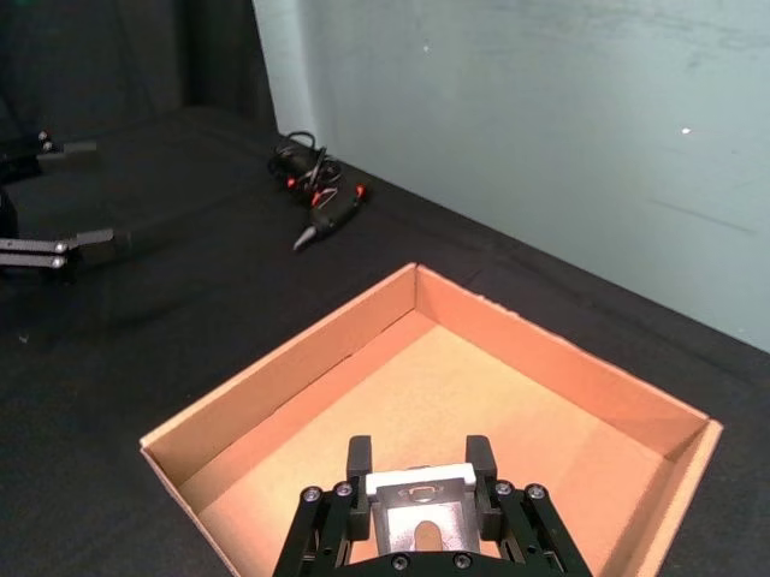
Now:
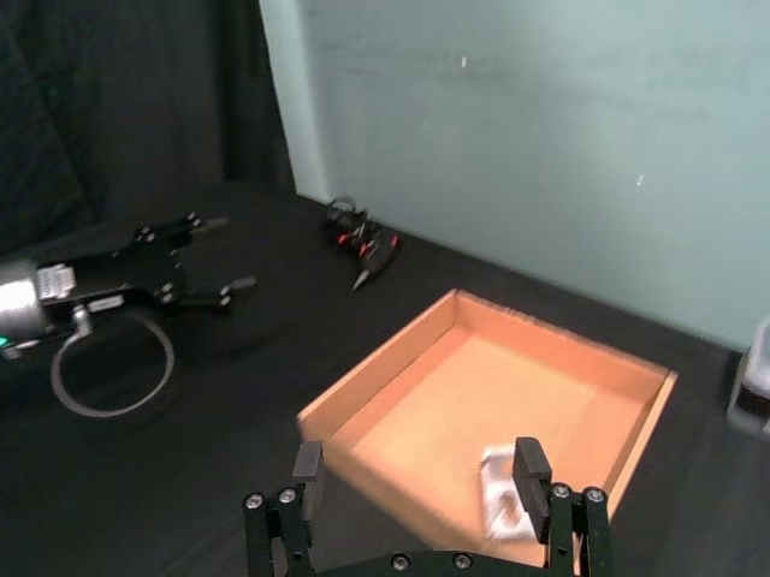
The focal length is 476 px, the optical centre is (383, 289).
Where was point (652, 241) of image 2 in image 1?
[693, 209]
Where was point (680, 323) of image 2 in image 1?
[714, 314]
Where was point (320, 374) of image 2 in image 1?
[218, 366]
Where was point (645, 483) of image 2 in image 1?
out of view
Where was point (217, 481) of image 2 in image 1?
[17, 528]
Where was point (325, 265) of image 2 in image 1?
[268, 214]
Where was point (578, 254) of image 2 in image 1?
[597, 220]
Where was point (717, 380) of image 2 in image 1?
out of view
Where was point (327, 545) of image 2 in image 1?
out of view
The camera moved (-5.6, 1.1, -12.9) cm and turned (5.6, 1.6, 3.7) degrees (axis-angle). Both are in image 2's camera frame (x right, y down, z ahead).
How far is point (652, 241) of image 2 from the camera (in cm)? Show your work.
Same point in image 1: (693, 209)
Lens distortion: small
Corrected for the turn = (693, 209) rotated by (-5.6, -1.6, -3.7) degrees = (666, 238)
Disparity in x = 666 - 652 = 14 px
Pixels from centre = 666 - 383 = 283 px
Depth = (focal length × move right - pixels from centre × move ahead) / disparity = (476 × (-5.6) - 283 × (-12.9)) / 14 = (-2665.6 - (-3650.7)) / 14 = 985.1 / 14 = 70.4 cm
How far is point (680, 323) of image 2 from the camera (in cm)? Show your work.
Same point in image 1: (714, 314)
Lens distortion: small
Corrected for the turn = (714, 314) rotated by (-5.6, -1.6, -3.7) degrees = (699, 339)
Disparity in x = 699 - 680 = 19 px
Pixels from centre = 699 - 383 = 316 px
Depth = (focal length × move right - pixels from centre × move ahead) / disparity = (476 × (-5.6) - 316 × (-12.9)) / 19 = (-2665.6 - (-4076.4)) / 19 = 1410.8 / 19 = 74.3 cm
